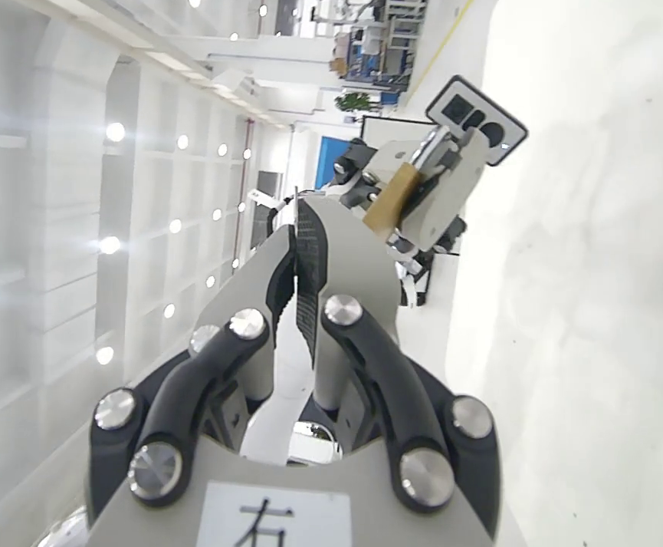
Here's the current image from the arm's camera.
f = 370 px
[request] Can you tell me which is farther away, point x=176, y=100 or point x=543, y=246?
[reply] Point x=176, y=100 sits farther back.
[request] For my depth test, please say which of point x=203, y=186 and point x=520, y=342 is the farther object.
[reply] Point x=203, y=186 is further.
[request] distance from camera to point x=244, y=163?
[reply] About 621 cm.
[request] Compute the depth of point x=40, y=304 in camera coordinates.
[reply] Its depth is about 298 cm.
[request] Estimate depth: point x=500, y=292.
[reply] Estimated at 46 cm.
[request] what's the real distance point x=176, y=100 to point x=520, y=342
[reply] I'd say 494 cm.
